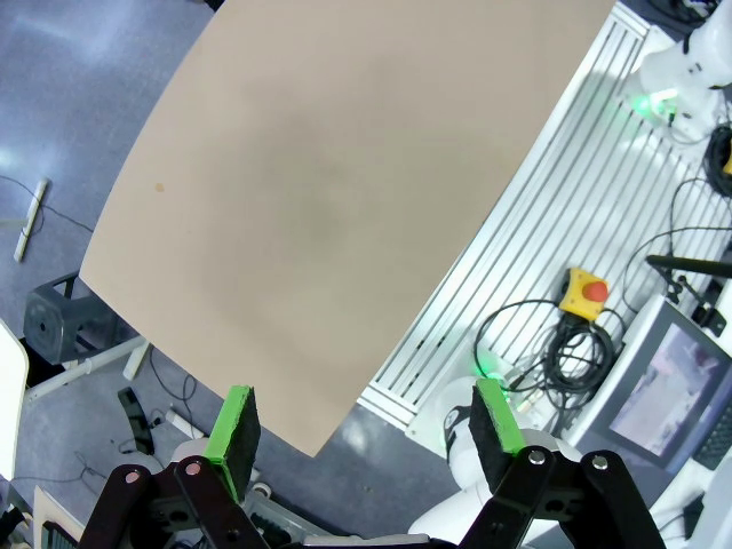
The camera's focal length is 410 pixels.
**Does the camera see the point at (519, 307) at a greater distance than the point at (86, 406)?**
Nope

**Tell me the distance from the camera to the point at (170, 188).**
~665 millimeters

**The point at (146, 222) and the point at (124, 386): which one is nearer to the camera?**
The point at (146, 222)

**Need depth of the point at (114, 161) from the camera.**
~1598 millimeters

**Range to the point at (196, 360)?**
~702 millimeters

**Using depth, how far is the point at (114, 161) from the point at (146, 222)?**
~1260 millimeters

